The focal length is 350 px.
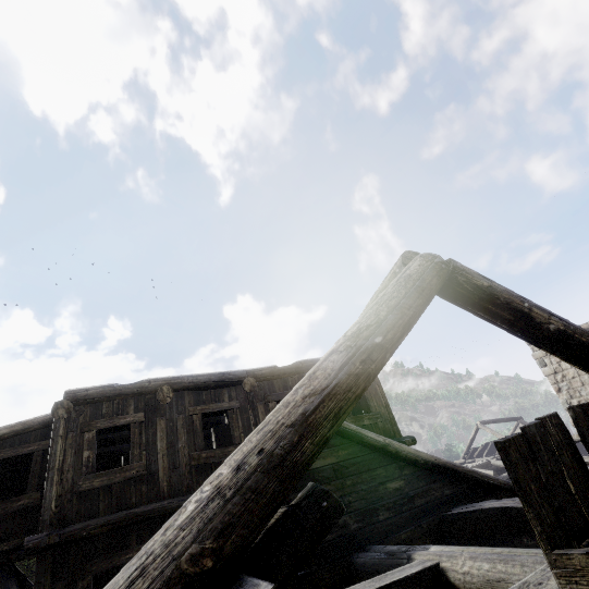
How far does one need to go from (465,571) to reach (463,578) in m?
0.08

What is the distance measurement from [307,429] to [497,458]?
30.8 m

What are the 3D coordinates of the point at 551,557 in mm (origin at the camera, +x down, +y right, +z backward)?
(1434, 1394, -1806)

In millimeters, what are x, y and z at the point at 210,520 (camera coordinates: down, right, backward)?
(1150, -421, -1742)

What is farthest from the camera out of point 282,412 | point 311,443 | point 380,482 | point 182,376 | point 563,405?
point 563,405

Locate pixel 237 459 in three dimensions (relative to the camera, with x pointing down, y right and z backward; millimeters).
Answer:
(979, -329, -2030)

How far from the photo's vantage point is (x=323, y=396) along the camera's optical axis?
2.34m

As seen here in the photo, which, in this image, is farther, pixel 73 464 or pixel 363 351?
pixel 73 464

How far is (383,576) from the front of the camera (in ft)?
12.9

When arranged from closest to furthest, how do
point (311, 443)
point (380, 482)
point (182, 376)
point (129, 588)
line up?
point (129, 588) < point (311, 443) < point (380, 482) < point (182, 376)

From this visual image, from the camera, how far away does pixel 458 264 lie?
391 centimetres

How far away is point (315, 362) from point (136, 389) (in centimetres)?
518

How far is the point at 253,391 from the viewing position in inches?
390

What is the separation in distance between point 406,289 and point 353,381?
4.06 feet

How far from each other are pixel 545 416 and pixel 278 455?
6.18ft

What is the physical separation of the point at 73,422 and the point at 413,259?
8.28 meters

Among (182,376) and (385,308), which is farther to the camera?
(182,376)

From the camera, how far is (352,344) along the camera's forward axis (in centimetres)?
273

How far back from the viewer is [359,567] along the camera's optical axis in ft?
17.5

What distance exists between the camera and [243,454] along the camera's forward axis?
2055 millimetres

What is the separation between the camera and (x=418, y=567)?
391 cm

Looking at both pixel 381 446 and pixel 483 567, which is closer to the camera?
pixel 483 567

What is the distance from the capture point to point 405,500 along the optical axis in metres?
6.92
